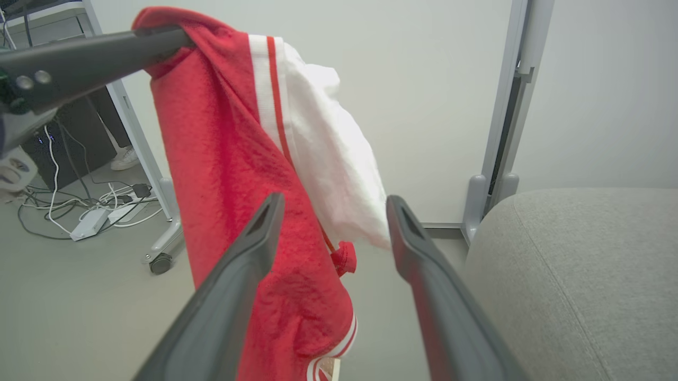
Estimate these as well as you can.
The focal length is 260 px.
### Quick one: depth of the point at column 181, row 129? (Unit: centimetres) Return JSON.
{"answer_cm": 12.4}

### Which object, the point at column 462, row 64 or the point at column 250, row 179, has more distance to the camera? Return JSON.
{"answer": "point at column 462, row 64"}

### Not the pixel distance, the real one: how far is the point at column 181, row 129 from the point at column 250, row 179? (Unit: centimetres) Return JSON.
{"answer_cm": 4.0}

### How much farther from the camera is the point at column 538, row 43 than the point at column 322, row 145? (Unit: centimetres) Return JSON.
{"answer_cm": 37.4}

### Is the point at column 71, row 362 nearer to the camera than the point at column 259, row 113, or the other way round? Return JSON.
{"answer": "point at column 259, row 113"}

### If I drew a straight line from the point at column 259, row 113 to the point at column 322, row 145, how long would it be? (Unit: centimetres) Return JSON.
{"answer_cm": 3.6}

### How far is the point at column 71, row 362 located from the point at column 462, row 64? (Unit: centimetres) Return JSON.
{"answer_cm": 113.1}

